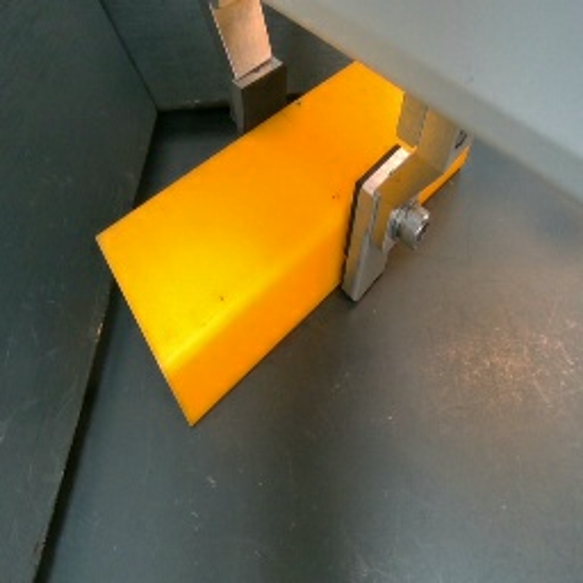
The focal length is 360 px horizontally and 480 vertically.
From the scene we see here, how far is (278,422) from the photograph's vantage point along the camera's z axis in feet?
0.383

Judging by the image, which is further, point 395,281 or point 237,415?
point 395,281

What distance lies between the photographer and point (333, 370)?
12.4 centimetres

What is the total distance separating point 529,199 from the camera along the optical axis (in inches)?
6.25

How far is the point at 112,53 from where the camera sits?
6.97 inches

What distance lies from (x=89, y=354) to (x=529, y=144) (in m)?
0.129

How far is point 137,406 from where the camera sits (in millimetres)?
121

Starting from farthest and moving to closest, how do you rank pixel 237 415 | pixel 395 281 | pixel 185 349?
1. pixel 395 281
2. pixel 237 415
3. pixel 185 349

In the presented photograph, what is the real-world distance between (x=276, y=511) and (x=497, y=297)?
101 mm

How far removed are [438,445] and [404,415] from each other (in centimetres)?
1.2

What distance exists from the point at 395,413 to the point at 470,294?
0.164 ft

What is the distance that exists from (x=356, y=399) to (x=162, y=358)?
0.207 feet

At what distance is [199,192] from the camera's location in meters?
0.118

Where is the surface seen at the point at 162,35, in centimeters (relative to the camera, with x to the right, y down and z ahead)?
(-6.4, -10.2, 18.5)

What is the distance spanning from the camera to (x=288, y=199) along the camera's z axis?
0.384 feet

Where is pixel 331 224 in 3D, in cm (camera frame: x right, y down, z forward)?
(1.5, -1.7, 11.4)

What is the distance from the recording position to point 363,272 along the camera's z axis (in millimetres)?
123

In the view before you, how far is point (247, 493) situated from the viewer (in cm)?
10.7

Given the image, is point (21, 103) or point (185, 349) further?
point (21, 103)

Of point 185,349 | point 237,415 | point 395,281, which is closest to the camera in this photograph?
point 185,349

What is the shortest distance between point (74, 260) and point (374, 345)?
0.111 metres

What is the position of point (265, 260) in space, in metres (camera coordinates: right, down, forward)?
(-0.006, -0.007, 0.105)
